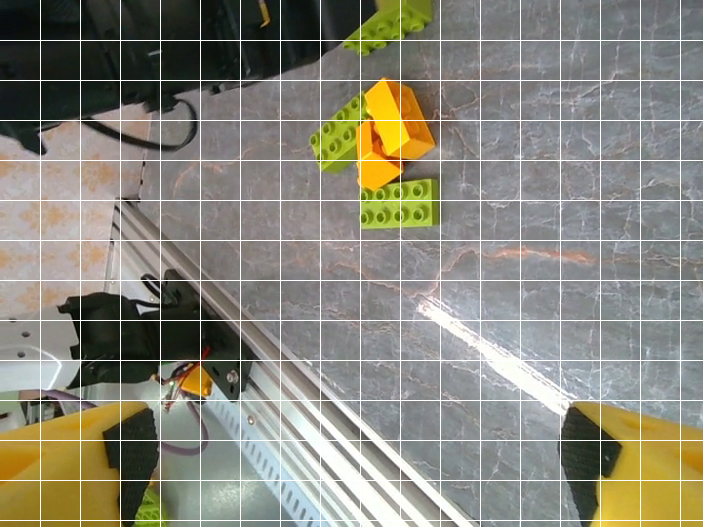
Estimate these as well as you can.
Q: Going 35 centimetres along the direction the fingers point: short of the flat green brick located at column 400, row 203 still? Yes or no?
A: no
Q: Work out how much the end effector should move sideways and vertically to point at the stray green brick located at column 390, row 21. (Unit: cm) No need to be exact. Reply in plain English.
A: Centering the claw on the stray green brick located at column 390, row 21 means moving it 2 centimetres right and 9 centimetres up.
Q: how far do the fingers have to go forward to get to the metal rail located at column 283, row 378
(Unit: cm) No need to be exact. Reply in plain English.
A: Ignoring sideways offset, the metal rail located at column 283, row 378 is ahead of the fingertips along the tool axis by 26 centimetres.
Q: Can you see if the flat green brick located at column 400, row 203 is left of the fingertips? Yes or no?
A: no
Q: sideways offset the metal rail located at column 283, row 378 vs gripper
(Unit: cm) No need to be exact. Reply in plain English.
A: The left/right displacement of the metal rail located at column 283, row 378 relative to the tool tip is 7 centimetres left.
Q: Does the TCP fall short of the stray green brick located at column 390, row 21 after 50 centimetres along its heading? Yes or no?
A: no
